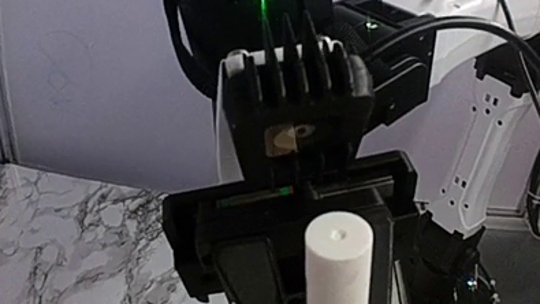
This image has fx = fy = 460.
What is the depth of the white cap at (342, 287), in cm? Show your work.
True span: about 1.4 cm
Edges: (306, 287), (368, 287)
Span in the image = 368 - 306 = 62 px
Distance = focal length * true span / span in the image = 460 * 1.4 / 62 = 10.4 cm
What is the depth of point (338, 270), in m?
0.093
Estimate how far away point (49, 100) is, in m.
0.712
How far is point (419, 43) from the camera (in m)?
0.271
